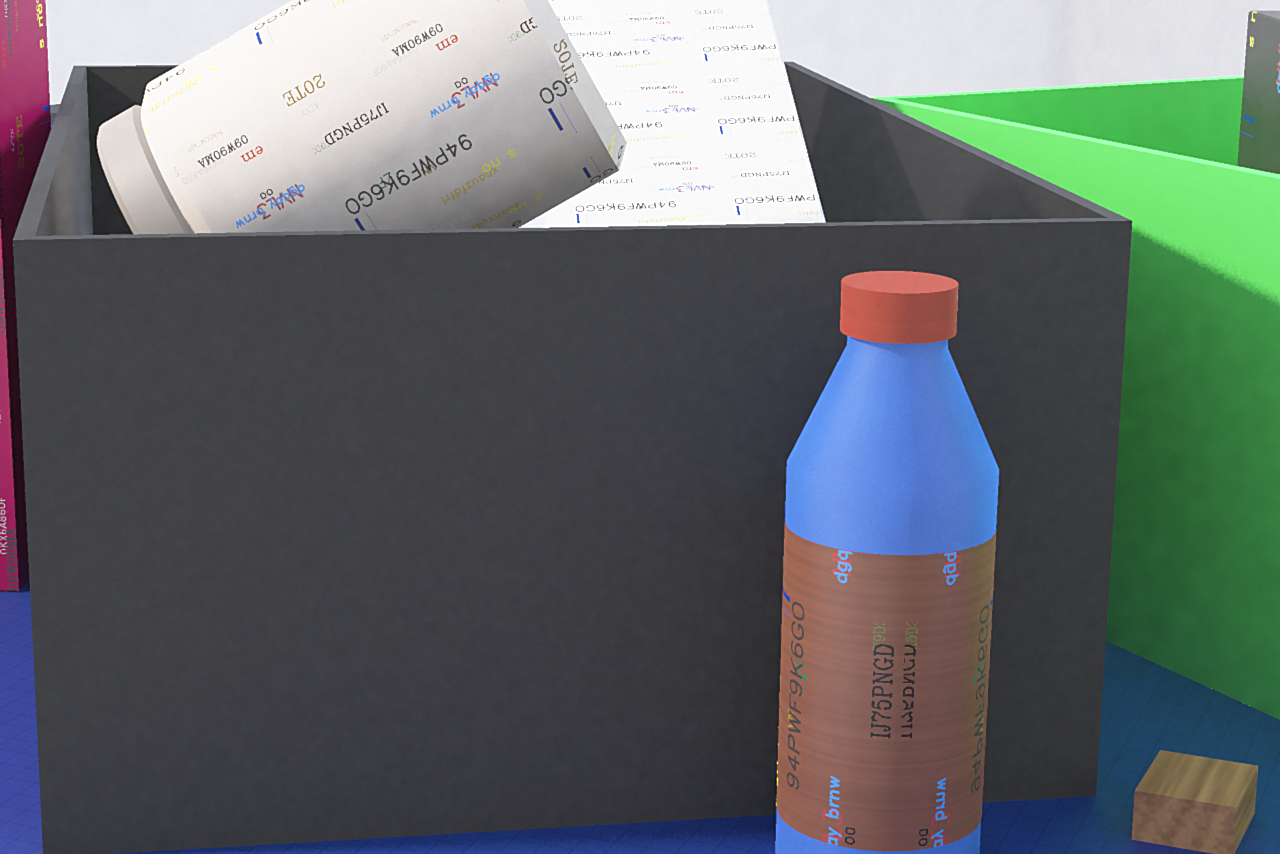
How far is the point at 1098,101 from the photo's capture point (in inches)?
39.49

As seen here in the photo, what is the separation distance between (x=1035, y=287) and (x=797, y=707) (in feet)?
0.441

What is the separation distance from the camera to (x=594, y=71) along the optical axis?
0.898 meters

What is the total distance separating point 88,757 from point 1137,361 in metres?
0.370

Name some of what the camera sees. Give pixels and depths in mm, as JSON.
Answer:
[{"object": "bottle", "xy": [887, 589], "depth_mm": 641}]

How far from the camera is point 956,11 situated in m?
4.807

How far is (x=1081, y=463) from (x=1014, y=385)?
0.031 meters

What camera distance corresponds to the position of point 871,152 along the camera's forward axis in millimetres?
936

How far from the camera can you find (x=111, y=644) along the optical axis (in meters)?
0.672

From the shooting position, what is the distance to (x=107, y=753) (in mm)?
679

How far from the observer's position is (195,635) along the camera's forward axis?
67.6cm

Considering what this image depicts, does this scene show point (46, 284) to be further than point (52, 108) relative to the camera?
No

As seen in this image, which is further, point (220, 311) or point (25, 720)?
point (25, 720)

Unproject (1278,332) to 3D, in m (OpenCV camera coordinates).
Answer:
(0.198, -0.029, 0.779)

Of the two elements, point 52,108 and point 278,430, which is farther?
point 52,108

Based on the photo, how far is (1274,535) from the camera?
791mm

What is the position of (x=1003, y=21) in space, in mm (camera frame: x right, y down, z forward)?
(701, -781, 4852)

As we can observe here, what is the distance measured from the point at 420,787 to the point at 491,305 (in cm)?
13.7
